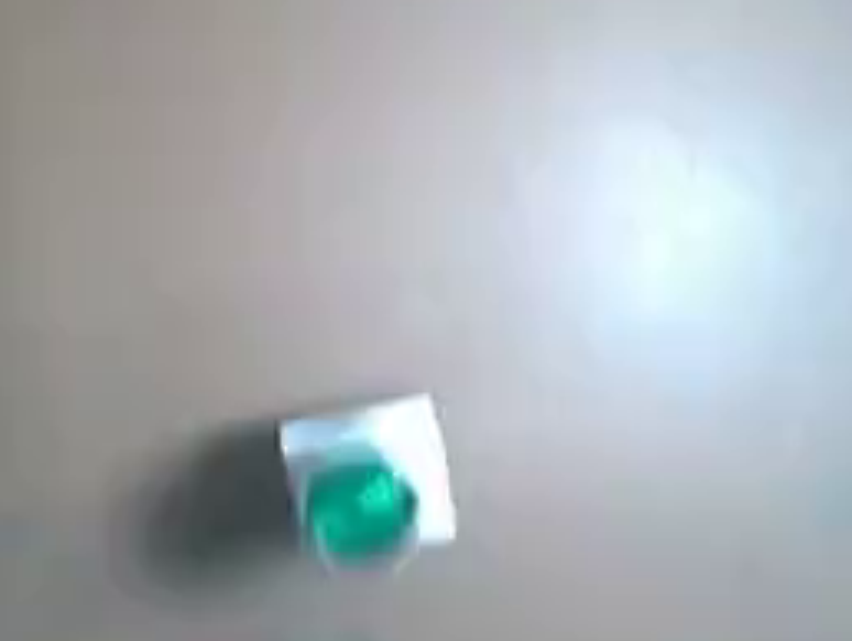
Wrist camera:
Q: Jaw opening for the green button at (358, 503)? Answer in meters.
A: Something like 0.023 m.
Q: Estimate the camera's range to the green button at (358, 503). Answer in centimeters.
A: It's roughly 26.5 cm from the lens.
